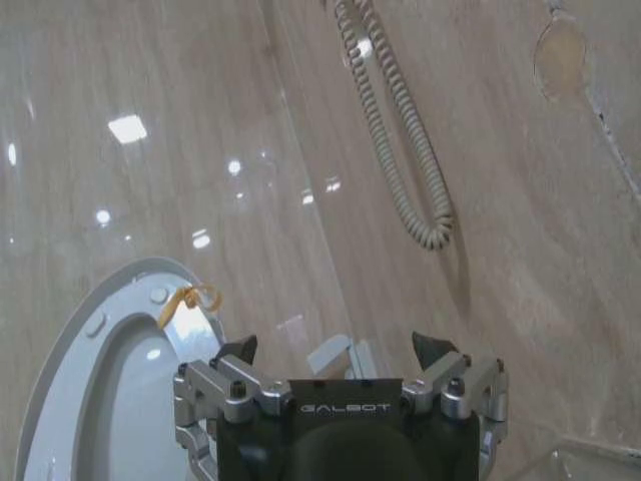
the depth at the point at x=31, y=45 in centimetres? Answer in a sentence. The camera's distance to the point at x=31, y=45 comes out to 107.3 centimeters.
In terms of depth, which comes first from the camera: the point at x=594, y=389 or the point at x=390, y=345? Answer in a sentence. Between the point at x=594, y=389 and the point at x=390, y=345, the lens is nearest to the point at x=594, y=389.
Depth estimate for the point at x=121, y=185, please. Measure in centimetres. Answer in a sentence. The distance from the camera to the point at x=121, y=185 is 101.2 centimeters.
